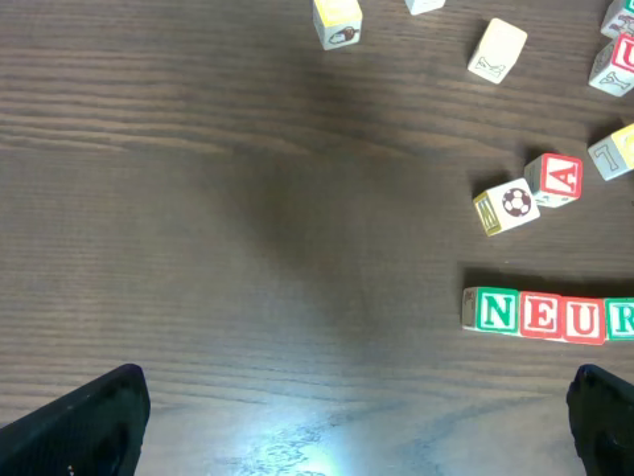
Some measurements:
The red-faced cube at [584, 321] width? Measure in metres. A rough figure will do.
My estimate is 0.03 m.
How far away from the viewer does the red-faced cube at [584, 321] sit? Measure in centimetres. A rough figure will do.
The depth is 29 cm.
